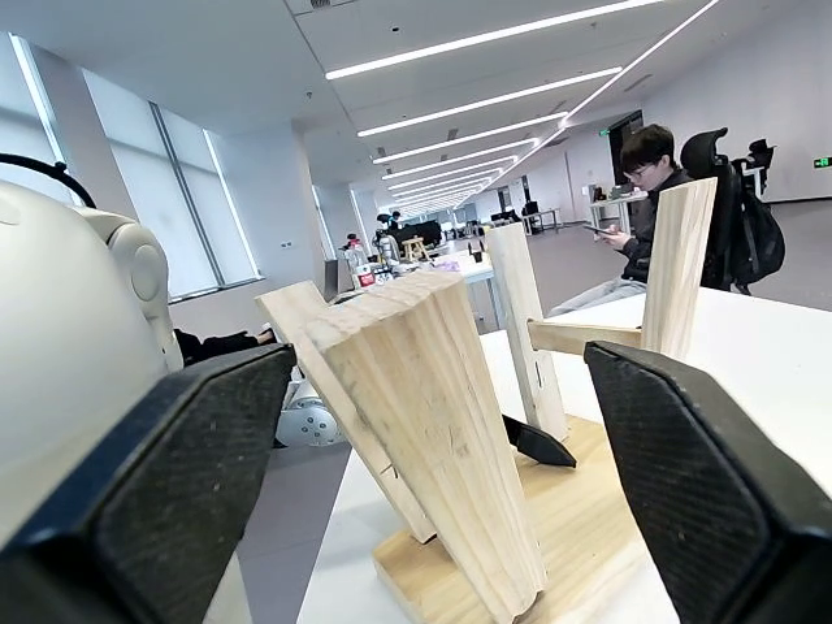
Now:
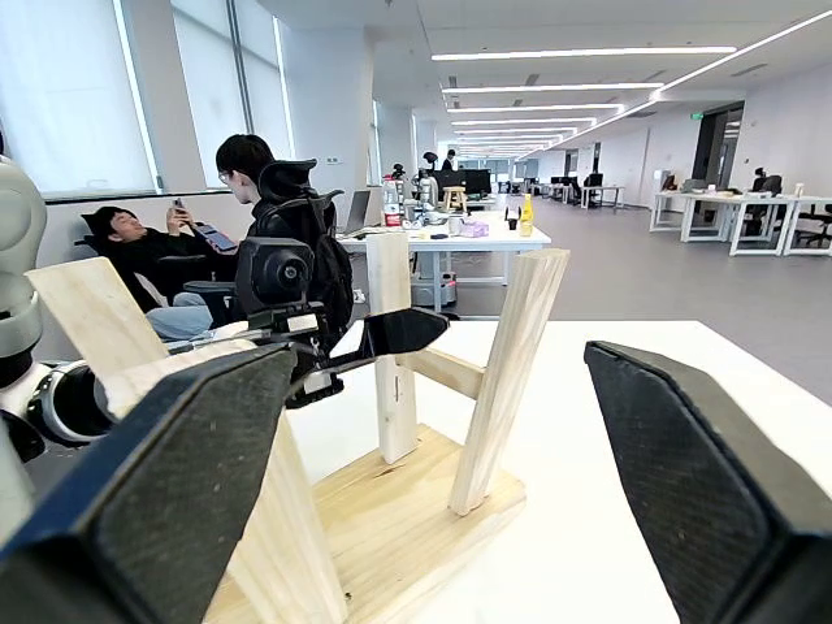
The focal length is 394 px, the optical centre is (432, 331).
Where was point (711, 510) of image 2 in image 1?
on the gripper
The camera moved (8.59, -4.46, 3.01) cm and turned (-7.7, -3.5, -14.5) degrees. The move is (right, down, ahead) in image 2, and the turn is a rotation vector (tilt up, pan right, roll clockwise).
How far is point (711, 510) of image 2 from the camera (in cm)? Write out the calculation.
Match in image 1: it moves with the camera, so can't triangulate
Depth by eye ≈ 6.0 cm
